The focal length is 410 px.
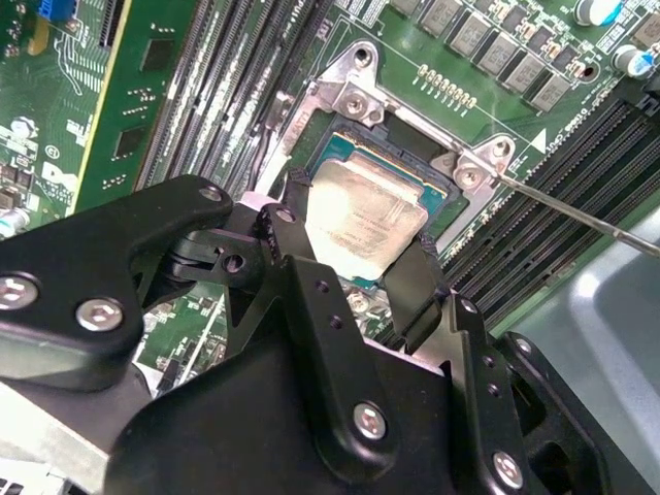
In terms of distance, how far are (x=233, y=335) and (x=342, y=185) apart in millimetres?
61

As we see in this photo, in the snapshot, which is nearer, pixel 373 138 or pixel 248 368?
pixel 248 368

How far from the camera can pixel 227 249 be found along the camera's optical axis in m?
0.10

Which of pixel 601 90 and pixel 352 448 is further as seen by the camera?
pixel 601 90

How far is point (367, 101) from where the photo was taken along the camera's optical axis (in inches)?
5.04

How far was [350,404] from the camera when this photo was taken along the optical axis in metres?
0.06

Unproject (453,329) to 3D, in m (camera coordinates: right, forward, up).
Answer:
(0.033, 0.106, -0.022)

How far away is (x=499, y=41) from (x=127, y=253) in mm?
111

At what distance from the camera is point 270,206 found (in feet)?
0.38

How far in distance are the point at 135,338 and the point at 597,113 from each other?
14.6 centimetres

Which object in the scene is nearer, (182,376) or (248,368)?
(248,368)

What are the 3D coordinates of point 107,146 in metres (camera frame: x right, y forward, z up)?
(-0.065, 0.120, 0.029)

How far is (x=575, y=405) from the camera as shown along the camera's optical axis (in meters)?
0.10

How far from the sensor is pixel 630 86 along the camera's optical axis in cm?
12.0

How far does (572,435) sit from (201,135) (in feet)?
0.45

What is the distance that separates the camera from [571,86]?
0.13 metres

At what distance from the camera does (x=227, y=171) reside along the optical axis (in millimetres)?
150

